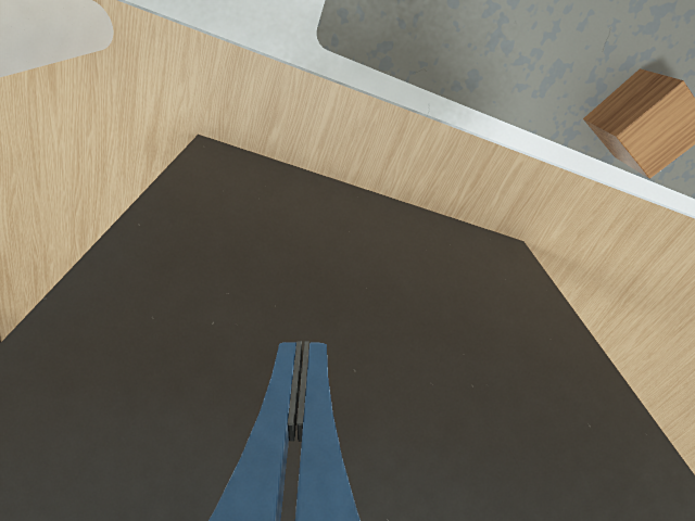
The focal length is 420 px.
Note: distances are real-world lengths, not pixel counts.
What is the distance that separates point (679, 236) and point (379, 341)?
0.983 m

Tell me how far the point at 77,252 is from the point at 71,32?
1.917 ft

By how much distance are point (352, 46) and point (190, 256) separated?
393 millimetres

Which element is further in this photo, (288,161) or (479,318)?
(288,161)

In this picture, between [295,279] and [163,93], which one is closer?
[295,279]

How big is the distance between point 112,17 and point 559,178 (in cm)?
100.4

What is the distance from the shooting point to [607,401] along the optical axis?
0.633 metres

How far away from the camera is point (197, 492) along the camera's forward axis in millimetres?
335

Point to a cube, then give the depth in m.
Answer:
(646, 122), 0.256 m

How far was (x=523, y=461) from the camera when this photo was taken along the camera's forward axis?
0.478 meters

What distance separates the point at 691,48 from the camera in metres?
0.274

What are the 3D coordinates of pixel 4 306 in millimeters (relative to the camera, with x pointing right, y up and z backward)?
(-956, -129, -1166)

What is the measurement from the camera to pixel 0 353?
0.371 meters

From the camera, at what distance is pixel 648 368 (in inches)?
53.42

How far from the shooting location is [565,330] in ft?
2.517

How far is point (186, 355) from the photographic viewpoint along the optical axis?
1.433 feet

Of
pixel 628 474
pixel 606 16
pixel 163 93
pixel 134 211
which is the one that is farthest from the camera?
pixel 163 93

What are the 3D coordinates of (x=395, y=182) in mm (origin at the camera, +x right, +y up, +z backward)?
(114, 183, -986)
